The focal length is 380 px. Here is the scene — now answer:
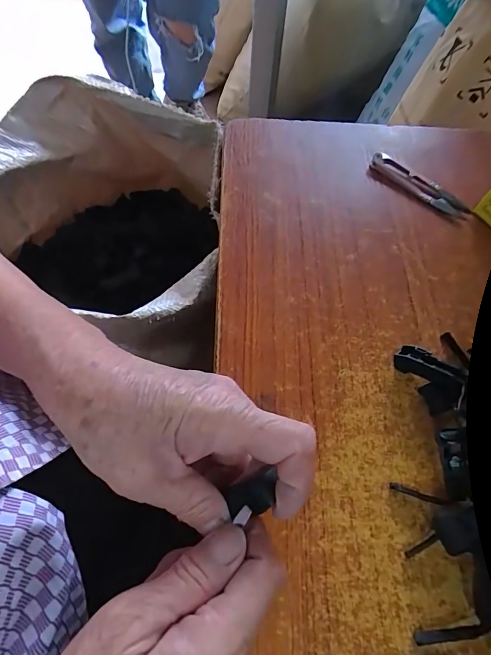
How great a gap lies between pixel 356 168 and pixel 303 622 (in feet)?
1.208

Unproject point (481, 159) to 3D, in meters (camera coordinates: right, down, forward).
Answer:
(0.235, -0.167, 0.380)

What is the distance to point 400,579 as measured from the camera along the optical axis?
8.80 inches

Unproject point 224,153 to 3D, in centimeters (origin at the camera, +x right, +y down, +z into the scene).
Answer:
(-2.1, -16.9, 37.1)

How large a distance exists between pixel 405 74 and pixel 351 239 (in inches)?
28.38

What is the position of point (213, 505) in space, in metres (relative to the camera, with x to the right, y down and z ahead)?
(-0.015, 0.084, 0.181)

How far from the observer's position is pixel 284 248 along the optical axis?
0.326m

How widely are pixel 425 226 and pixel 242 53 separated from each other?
0.994 metres

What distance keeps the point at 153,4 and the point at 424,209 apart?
75.7cm

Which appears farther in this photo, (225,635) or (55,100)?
(55,100)

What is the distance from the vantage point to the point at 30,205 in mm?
479

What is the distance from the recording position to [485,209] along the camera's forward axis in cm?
34.1

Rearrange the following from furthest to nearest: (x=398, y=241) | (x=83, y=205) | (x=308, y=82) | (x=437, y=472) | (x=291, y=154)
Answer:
(x=308, y=82), (x=83, y=205), (x=291, y=154), (x=398, y=241), (x=437, y=472)

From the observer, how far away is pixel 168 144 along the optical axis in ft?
1.475

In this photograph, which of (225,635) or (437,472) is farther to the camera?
(437,472)

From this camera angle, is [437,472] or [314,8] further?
[314,8]

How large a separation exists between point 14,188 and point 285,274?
0.341 metres

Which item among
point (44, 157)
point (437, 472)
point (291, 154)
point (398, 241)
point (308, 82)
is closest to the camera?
point (437, 472)

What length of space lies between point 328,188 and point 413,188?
0.079m

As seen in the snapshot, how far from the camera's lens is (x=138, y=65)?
0.960 m

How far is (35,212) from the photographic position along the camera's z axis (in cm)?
49.3

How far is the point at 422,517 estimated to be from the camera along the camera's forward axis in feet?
0.781

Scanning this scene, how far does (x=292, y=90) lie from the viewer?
3.543 ft
